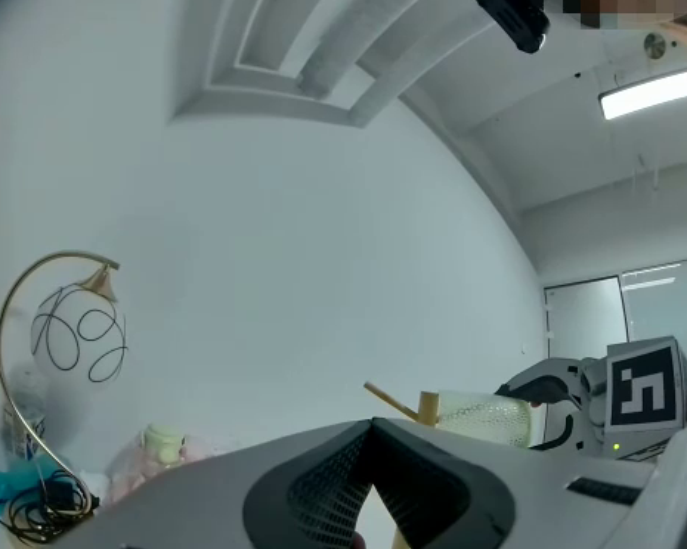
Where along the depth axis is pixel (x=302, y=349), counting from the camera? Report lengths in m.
About 0.524 metres from the camera.
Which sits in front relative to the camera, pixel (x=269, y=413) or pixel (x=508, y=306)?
Pixel (x=269, y=413) is the nearer one.
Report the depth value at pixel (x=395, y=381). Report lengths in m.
0.643 metres or so.
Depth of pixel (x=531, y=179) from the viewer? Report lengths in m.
I'd say 2.133 metres.
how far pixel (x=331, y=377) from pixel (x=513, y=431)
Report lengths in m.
Estimated: 0.467 metres.
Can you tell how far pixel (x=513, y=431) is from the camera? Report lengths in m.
Roughly 0.133 metres from the viewpoint.
